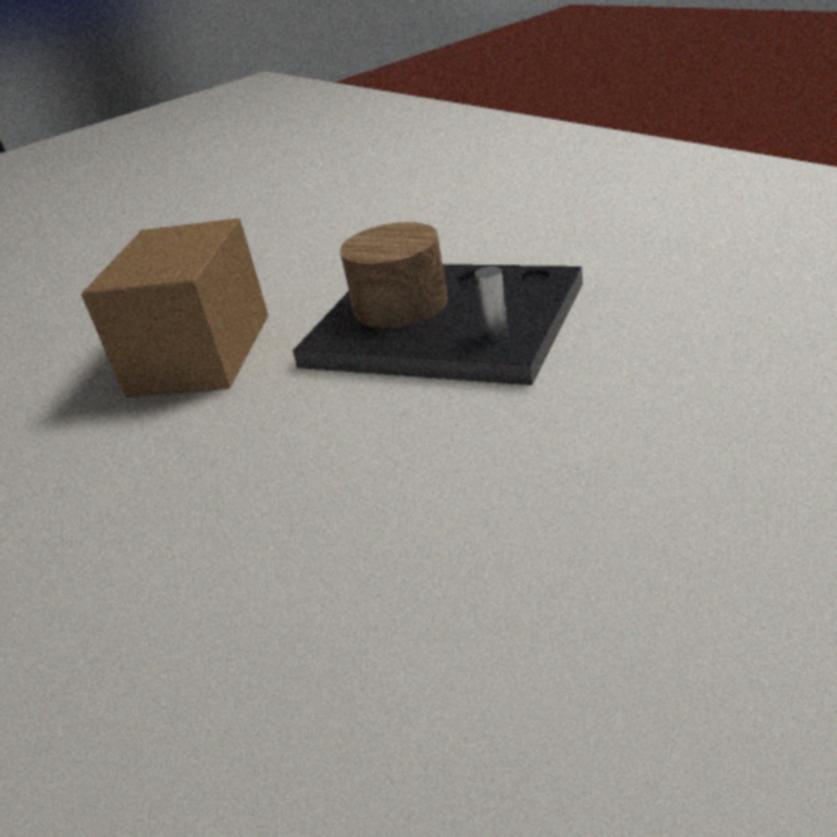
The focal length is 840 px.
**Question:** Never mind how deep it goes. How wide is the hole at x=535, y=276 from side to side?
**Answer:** About 1.5 cm.

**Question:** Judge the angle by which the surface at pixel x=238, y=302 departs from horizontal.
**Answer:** About 90°.

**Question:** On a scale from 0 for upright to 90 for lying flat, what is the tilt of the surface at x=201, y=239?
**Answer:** About 90°.

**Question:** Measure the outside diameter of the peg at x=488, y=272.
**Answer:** About 1.1 cm.

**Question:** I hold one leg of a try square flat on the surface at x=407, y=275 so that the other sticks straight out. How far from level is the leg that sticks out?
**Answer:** About 0°.

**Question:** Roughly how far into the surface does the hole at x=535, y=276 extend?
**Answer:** About 0.3 cm.

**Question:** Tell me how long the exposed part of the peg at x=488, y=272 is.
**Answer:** About 3.0 cm.

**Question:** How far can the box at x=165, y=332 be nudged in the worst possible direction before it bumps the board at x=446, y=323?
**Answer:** About 2.9 cm.

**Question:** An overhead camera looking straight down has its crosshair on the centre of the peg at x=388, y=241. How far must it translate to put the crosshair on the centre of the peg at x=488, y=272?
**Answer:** About 6.2 cm.

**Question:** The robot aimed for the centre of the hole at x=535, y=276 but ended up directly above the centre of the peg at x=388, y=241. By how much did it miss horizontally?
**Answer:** About 6.8 cm.

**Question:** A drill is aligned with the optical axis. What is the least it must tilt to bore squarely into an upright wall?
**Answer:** About 34°.

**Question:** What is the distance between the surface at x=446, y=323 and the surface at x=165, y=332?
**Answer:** About 12.8 cm.

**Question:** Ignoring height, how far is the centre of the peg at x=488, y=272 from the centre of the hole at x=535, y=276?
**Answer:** About 5.8 cm.

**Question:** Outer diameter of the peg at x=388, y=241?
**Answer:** About 4.7 cm.

